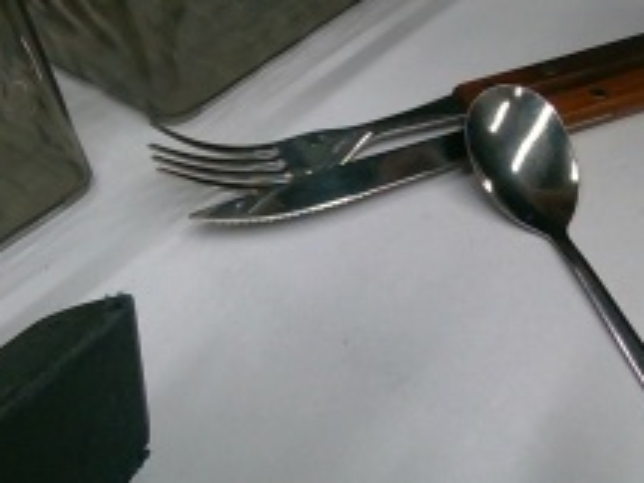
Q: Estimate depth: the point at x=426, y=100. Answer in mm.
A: 237 mm
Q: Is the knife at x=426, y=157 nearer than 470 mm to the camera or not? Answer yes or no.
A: yes
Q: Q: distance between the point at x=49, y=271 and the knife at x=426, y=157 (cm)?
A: 11.6 cm
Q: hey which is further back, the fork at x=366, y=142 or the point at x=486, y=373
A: the fork at x=366, y=142
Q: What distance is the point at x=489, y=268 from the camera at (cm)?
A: 18.4 cm
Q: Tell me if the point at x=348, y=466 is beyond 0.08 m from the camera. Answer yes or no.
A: yes
